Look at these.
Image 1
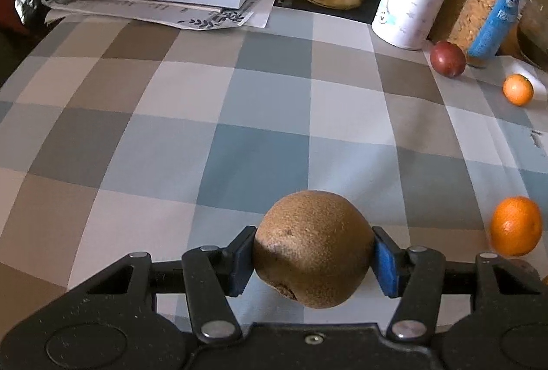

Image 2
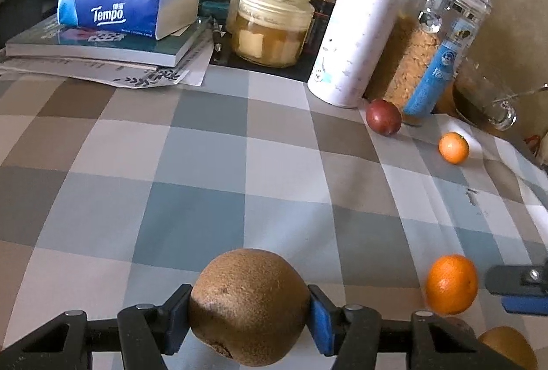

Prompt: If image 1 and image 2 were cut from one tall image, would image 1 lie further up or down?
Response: Down.

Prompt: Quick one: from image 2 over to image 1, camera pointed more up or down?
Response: Down.

